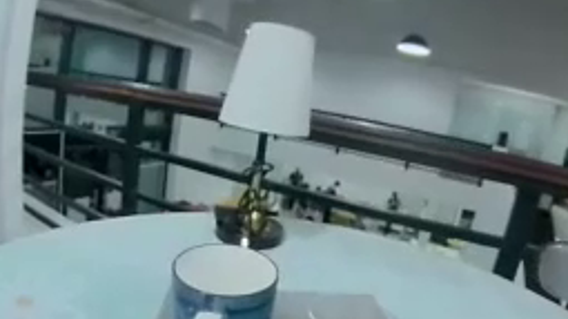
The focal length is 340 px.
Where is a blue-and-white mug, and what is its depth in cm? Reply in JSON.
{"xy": [226, 300], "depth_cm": 19.9}
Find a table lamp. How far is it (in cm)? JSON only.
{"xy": [266, 117], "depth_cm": 51.2}
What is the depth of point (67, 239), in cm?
44.0
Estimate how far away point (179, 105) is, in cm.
106.2
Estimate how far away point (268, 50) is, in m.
0.504
